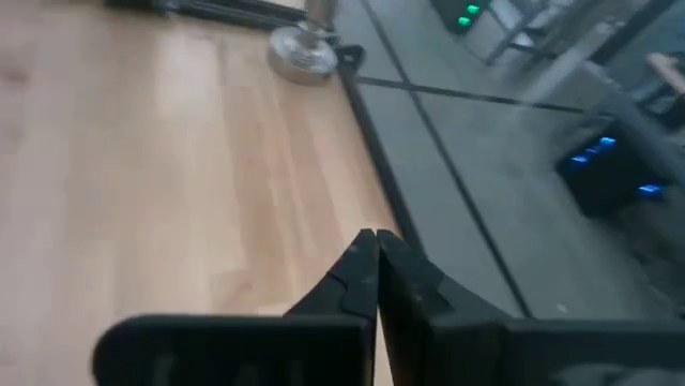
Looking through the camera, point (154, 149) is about 458mm away.
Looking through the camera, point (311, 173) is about 547mm away.
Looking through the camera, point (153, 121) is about 480mm away.
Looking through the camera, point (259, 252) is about 441mm away.
